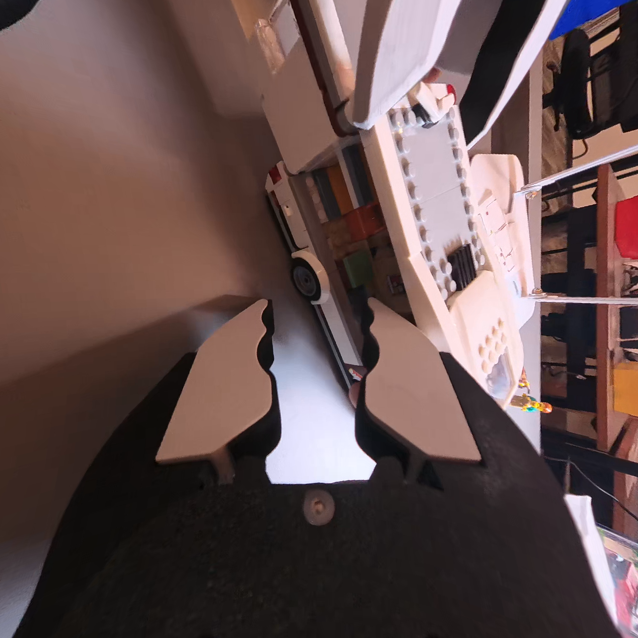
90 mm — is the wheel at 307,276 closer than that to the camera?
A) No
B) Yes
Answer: A
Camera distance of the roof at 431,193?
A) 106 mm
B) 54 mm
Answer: A
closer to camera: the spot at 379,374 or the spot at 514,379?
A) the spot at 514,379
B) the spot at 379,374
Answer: B
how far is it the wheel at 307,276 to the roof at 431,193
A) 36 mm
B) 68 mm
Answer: B
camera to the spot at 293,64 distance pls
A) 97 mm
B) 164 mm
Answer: A
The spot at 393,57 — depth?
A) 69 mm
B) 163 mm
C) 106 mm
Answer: A
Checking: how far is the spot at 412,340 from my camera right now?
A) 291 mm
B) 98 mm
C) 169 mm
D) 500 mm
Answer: B
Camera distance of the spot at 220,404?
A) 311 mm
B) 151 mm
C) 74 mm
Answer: C
